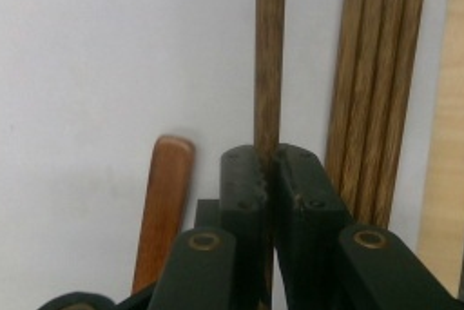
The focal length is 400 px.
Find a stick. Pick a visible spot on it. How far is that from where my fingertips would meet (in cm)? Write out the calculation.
Where the fingertips would meet: pixel (261, 174), depth ≈ 11.2 cm
Stick: pixel (173, 158), depth ≈ 14.8 cm
Forward = object depth − fingertip depth = 14.8 − 11.2 = 3.6 cm
Right of the fingertips ≈ -3.0 cm
Down from the fingertips ≈ -0.4 cm
Straight-line distance = √(forward² + right² + down²) = √(3.6² + (-3.0)² + (-0.4)²) = 4.7 cm
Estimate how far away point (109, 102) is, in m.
0.157
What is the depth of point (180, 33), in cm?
15.4
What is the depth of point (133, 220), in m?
0.159
